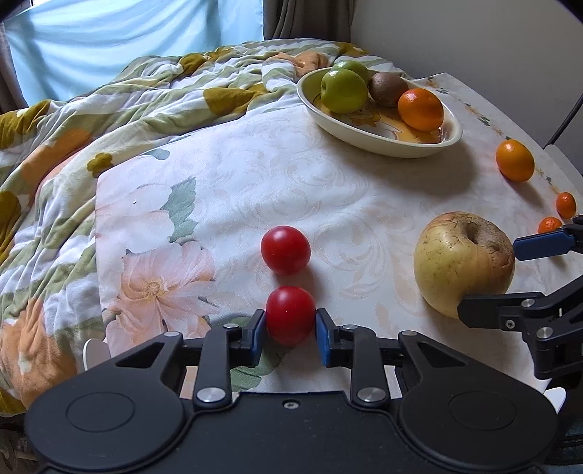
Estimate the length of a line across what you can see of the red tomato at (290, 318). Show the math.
True size ≈ 3.2 cm
Edges: (290, 286), (290, 346)
Size in pixels = 346 - 286 = 60 px
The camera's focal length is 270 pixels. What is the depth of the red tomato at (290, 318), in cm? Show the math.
Distance from the camera = focal length · true size / size in pixels = 270 · 3.2 / 60 = 14.4 cm
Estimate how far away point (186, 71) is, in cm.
76.1
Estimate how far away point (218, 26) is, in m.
0.967
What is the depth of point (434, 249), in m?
0.139
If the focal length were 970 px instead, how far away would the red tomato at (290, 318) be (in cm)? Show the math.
Distance from the camera = focal length · true size / size in pixels = 970 · 3.2 / 60 = 51.7 cm
